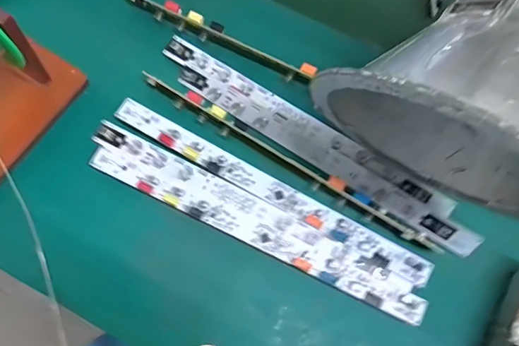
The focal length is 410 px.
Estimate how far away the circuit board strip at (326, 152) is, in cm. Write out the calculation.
Endpoints: (185, 67), (475, 249)
True size: about 29.5 cm
Apparent size = sqrt((475 - 185)^2 + (249 - 67)^2) = 342 px
Distance = focal length * true size / apparent size = 410 * 29.5 / 342 = 35.4 cm
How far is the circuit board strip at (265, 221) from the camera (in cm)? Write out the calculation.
Endpoints: (100, 146), (427, 307)
True size: about 29.7 cm
Apparent size = sqrt((427 - 100)^2 + (307 - 146)^2) = 364 px
Distance = focal length * true size / apparent size = 410 * 29.7 / 364 = 33.5 cm
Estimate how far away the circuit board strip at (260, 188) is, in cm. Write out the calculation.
Endpoints: (118, 109), (429, 277)
True size: about 29.8 cm
Apparent size = sqrt((429 - 118)^2 + (277 - 109)^2) = 353 px
Distance = focal length * true size / apparent size = 410 * 29.8 / 353 = 34.6 cm
